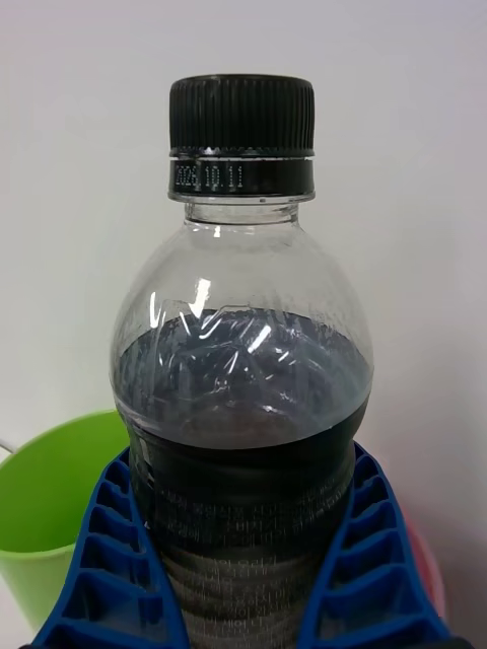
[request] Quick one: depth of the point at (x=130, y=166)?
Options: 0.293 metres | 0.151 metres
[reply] 0.293 metres
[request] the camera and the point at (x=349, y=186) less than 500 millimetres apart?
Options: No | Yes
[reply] Yes
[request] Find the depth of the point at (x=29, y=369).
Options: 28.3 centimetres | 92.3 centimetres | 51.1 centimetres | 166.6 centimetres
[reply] 51.1 centimetres
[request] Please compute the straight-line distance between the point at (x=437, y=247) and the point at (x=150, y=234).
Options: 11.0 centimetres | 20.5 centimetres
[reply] 20.5 centimetres
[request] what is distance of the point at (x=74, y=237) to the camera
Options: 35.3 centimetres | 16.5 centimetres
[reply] 35.3 centimetres
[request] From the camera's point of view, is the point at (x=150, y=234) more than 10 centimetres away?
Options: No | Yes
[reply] Yes
